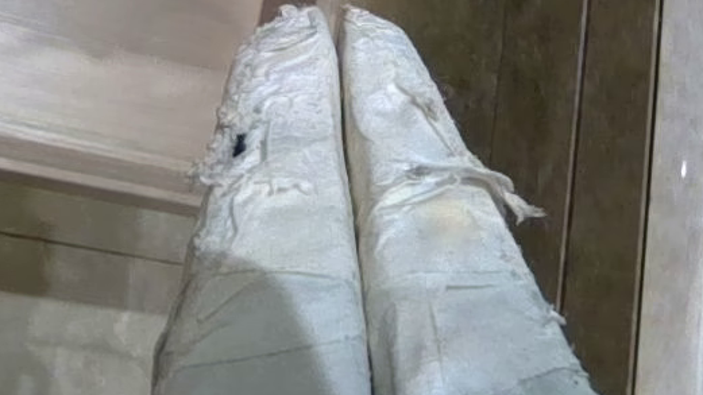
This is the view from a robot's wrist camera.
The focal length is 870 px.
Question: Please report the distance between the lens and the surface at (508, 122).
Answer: 612 mm

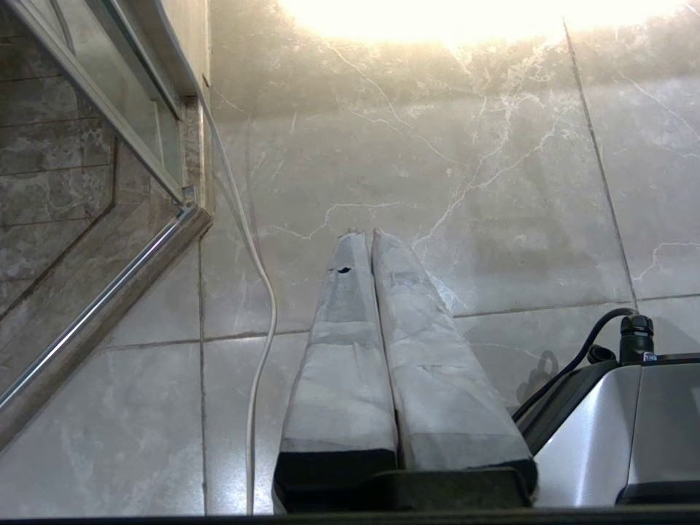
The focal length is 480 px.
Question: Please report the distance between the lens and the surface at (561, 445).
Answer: 372 mm

